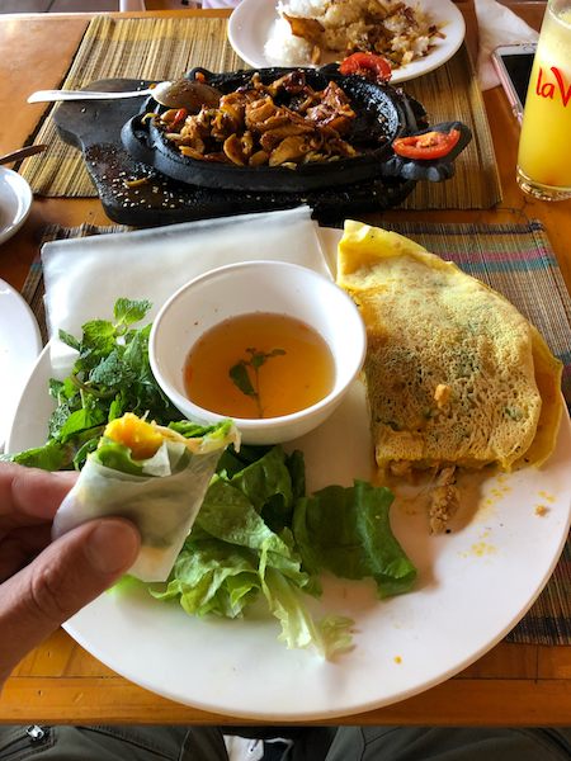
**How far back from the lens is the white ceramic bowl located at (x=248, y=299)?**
~40.8 cm.

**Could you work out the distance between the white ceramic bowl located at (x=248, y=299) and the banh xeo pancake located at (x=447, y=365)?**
~11.3 cm.

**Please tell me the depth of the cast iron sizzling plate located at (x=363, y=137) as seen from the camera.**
~52.6 cm.

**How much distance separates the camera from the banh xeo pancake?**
~37.9 cm.

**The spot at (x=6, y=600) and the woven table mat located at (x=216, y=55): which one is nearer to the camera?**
The spot at (x=6, y=600).

